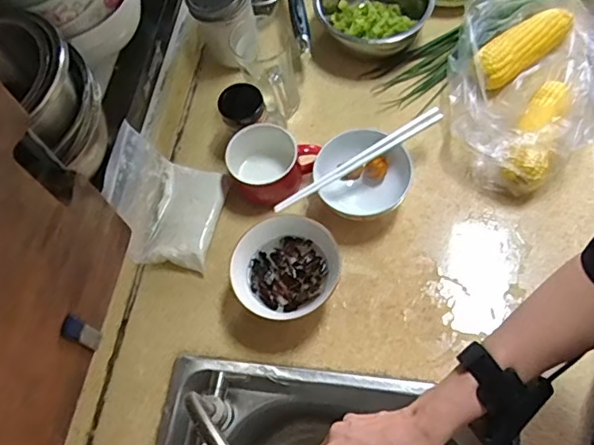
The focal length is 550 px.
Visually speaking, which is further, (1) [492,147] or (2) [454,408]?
(1) [492,147]

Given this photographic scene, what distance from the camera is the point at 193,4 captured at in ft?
2.399

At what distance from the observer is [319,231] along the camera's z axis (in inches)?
24.98

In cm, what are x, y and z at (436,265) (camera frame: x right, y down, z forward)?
(17.6, 5.4, 67.0)

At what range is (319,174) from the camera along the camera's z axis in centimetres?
67.6

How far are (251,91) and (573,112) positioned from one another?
1.319 feet

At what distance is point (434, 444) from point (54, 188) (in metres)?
0.374

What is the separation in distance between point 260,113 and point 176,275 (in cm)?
23.6

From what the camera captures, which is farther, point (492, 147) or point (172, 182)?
point (172, 182)

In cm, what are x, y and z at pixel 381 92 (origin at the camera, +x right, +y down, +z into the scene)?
(12.4, -18.8, 77.9)

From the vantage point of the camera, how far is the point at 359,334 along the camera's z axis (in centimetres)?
64.6

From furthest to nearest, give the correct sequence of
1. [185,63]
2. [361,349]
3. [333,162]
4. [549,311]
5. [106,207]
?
[185,63] > [333,162] > [361,349] > [106,207] > [549,311]

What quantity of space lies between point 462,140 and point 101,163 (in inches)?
17.50

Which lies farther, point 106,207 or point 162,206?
point 162,206

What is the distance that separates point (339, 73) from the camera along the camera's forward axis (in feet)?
2.729

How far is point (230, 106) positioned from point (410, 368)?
0.395 m

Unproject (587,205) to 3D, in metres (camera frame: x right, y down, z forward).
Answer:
(0.376, -0.022, 0.676)

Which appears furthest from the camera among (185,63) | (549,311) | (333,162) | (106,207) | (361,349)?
(185,63)

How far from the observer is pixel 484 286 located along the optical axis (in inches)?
25.36

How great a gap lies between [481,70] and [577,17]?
0.175 metres

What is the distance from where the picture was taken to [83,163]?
0.643 metres

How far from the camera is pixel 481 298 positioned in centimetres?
64.0

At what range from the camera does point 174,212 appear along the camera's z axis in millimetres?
722
